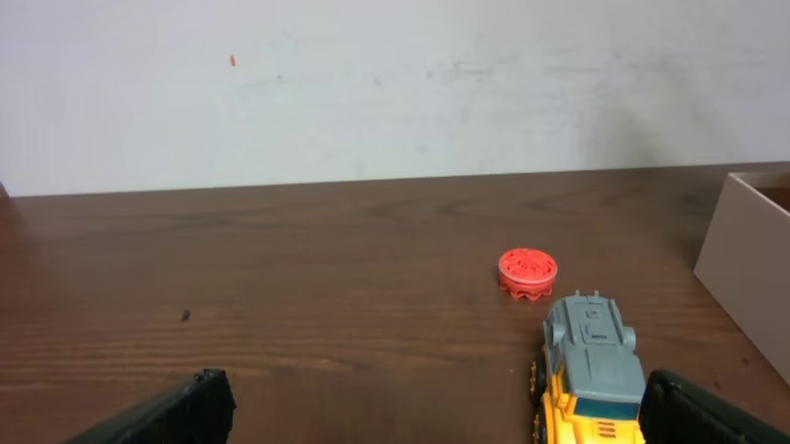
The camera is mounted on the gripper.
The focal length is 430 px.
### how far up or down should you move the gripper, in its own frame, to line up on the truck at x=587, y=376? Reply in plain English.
In the gripper's own frame, the vertical correction needed to align with the truck at x=587, y=376 is 9.0 cm down.

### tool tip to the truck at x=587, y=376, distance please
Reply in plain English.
The straight-line distance between the gripper tips and the truck at x=587, y=376 is 15.8 cm.

